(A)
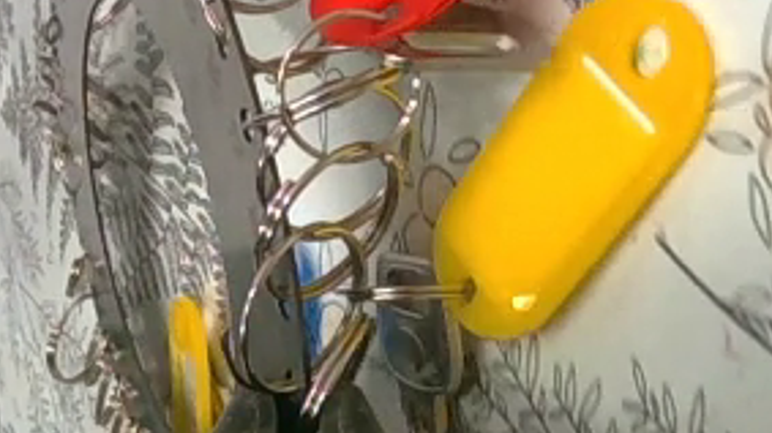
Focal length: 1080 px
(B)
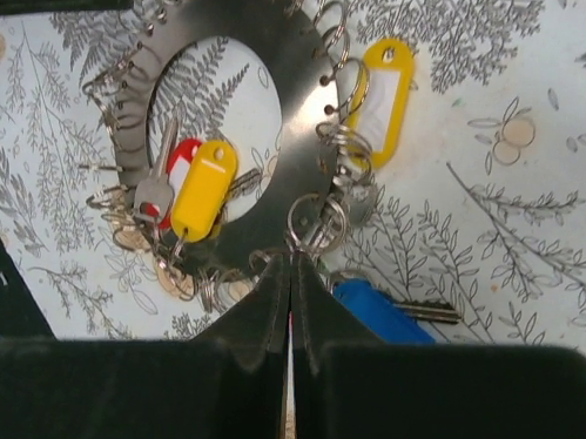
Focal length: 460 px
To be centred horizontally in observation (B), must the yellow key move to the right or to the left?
right

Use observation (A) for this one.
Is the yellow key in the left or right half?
right

